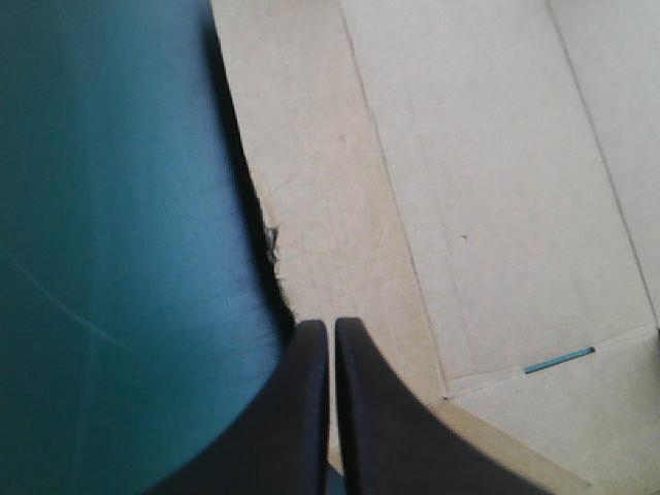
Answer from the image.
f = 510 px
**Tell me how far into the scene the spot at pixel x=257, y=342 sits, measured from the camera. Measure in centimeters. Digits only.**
28.2

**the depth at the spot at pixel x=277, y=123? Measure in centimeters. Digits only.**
31.4

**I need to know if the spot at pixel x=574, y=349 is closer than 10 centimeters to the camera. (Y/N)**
N.

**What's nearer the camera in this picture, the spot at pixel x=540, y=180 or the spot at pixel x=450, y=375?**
spot at pixel x=450, y=375

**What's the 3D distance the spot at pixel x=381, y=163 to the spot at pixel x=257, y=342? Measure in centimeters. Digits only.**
13.6

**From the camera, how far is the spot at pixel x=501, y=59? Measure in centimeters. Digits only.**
37.5

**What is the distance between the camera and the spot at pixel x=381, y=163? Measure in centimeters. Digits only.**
32.9

